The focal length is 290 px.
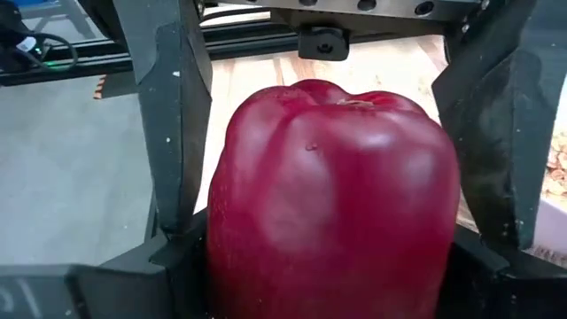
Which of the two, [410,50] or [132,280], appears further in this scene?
[410,50]

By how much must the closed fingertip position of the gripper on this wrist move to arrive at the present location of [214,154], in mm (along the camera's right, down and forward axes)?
(-95, -26, 228)

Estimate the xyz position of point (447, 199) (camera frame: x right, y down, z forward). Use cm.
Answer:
(3.4, 0.8, 6.1)

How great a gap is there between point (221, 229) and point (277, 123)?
0.028 meters

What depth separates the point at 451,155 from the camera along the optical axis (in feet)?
0.204

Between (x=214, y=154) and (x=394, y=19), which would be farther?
(x=214, y=154)

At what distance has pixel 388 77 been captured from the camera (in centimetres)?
40.8

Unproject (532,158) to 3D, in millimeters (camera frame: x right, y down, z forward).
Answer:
(63, -1, 74)

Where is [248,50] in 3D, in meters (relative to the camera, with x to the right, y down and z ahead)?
(-0.061, -0.173, 0.451)

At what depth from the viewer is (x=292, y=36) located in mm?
451

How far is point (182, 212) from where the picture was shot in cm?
7.2

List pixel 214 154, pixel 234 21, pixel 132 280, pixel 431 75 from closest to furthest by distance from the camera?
1. pixel 132 280
2. pixel 214 154
3. pixel 431 75
4. pixel 234 21

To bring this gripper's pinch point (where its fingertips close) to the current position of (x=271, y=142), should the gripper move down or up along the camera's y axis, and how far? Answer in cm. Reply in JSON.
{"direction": "up", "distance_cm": 2.3}

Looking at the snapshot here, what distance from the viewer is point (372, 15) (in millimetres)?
99

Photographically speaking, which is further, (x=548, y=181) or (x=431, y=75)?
(x=431, y=75)

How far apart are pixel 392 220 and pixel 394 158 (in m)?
0.013

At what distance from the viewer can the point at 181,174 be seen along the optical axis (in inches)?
2.72

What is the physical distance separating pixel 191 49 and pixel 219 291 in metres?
0.064

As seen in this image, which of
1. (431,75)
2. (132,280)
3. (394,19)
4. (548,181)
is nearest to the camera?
(132,280)

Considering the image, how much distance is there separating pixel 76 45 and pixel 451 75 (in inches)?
21.85

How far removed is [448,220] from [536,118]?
0.130ft

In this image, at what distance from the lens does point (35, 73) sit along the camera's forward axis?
0.432 metres

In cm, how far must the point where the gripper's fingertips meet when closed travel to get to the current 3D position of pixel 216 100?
32.3

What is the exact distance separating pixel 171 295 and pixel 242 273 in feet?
0.051

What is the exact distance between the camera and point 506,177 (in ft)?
0.252

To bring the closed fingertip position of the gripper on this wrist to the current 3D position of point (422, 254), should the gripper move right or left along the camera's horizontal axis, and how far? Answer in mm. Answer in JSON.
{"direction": "right", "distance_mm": 18}

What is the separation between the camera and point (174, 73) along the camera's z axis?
70mm
